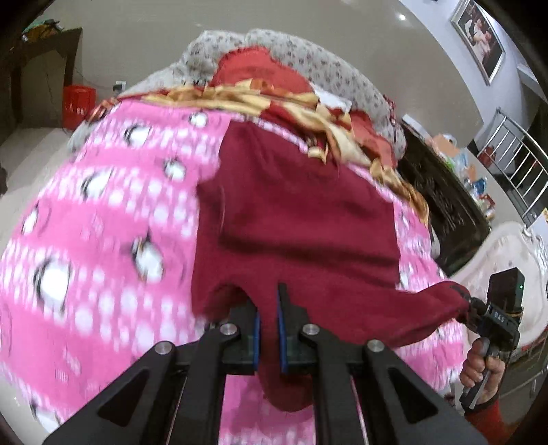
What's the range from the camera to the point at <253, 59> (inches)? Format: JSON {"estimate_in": 24.5}
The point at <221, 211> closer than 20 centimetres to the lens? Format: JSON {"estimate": false}
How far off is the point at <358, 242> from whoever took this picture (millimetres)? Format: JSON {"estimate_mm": 330}
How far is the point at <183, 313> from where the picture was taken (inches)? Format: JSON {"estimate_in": 7.3}
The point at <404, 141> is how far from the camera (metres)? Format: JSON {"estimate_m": 1.026}
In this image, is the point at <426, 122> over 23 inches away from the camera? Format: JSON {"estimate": true}
